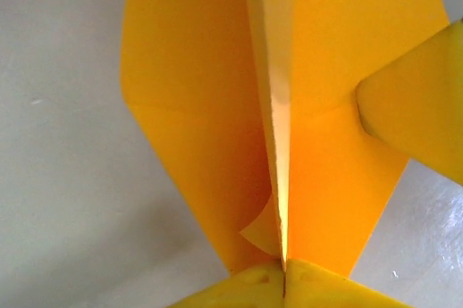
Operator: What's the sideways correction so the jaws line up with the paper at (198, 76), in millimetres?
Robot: left: 26
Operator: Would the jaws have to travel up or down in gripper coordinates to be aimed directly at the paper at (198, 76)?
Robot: up
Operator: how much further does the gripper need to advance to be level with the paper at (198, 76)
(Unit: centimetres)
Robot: 3.6
